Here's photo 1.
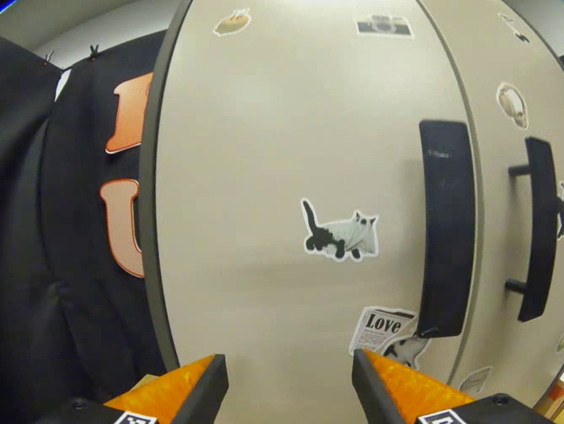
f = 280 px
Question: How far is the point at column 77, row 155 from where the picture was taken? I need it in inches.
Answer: Roughly 30.1 in.

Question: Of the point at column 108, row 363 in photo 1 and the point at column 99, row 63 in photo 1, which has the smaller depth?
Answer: The point at column 108, row 363 in photo 1.

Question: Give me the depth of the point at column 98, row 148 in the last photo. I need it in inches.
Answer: Roughly 30.3 in.

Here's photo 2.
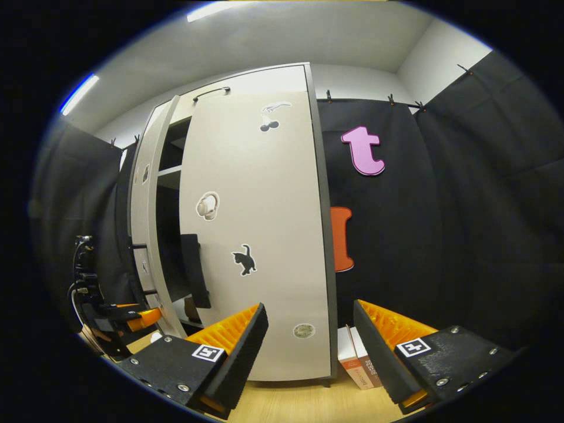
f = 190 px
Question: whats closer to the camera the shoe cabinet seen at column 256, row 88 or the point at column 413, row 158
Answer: The shoe cabinet seen at column 256, row 88.

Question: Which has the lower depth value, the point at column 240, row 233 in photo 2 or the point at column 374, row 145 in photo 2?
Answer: The point at column 240, row 233 in photo 2.

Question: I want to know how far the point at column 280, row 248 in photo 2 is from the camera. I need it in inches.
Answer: Roughly 13.3 in.

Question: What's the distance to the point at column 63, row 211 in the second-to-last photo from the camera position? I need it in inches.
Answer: Roughly 28.8 in.

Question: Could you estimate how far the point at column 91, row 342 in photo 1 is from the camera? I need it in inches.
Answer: Roughly 27.6 in.

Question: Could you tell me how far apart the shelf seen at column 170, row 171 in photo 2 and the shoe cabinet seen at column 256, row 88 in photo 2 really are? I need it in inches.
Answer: Roughly 14.1 in.

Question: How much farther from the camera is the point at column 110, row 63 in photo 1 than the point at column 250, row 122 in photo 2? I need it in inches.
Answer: 17.2 in.

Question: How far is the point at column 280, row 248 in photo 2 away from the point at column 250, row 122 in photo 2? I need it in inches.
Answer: Roughly 12.6 in.

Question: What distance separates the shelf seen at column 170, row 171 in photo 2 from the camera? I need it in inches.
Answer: Roughly 18.5 in.

